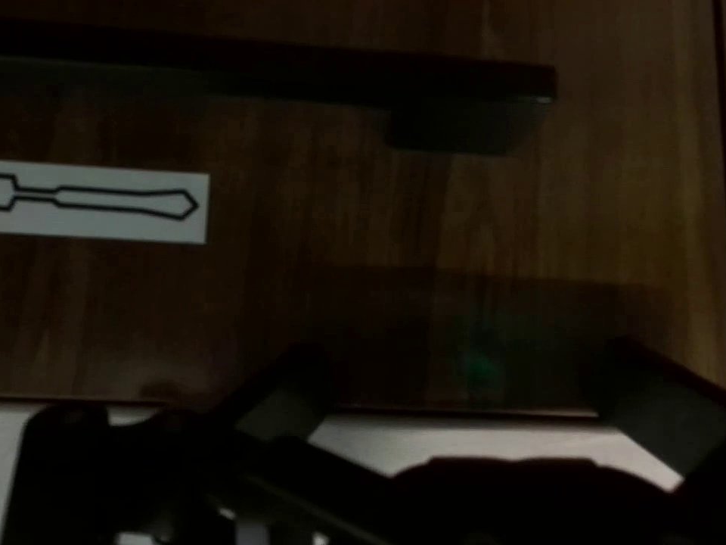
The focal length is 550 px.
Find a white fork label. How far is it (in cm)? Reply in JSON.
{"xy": [60, 198], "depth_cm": 14.3}
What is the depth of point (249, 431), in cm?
10.2
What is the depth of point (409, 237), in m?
0.149
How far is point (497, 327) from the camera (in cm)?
14.8
